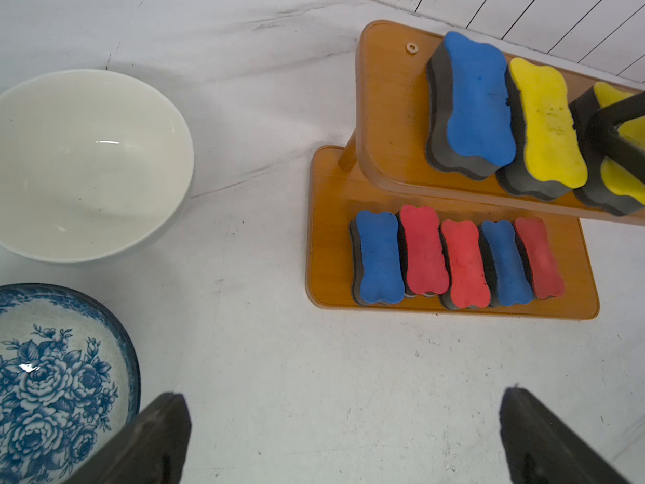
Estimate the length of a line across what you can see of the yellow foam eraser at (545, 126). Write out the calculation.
Real size ≈ 6.4 cm
Endpoints: (530, 63), (559, 182)
Apparent size = sqrt((559 - 530)^2 + (182 - 63)^2) = 122 px
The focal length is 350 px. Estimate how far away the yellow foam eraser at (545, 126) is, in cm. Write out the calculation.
Depth = focal length * real size / apparent size = 350 * 6.4 / 122 = 18.4 cm
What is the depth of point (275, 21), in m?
0.363
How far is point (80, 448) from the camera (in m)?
0.198
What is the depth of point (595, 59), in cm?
51.4
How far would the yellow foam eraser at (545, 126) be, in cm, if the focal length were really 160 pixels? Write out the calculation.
Depth = focal length * real size / apparent size = 160 * 6.4 / 122 = 8.4 cm
